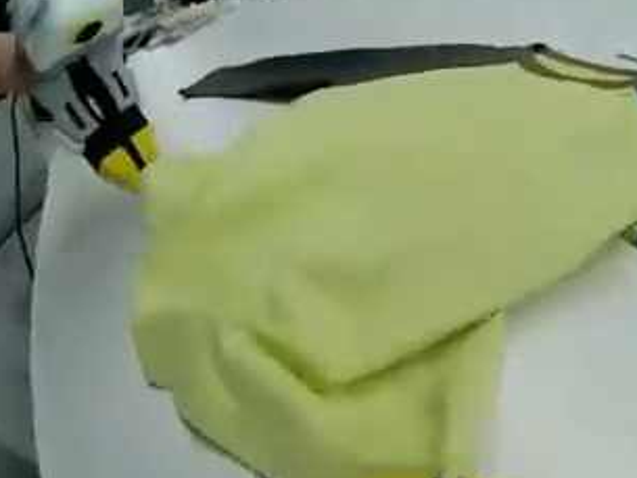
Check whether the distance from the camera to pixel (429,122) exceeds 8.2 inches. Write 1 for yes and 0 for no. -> 1
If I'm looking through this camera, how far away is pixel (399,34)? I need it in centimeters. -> 52.6 centimeters.
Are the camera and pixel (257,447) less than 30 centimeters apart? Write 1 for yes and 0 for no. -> 1
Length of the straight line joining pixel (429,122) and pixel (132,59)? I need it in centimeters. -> 139.7 centimeters.
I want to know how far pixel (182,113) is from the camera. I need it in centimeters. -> 53.4 centimeters.
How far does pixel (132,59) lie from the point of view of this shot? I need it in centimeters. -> 134.8 centimeters.
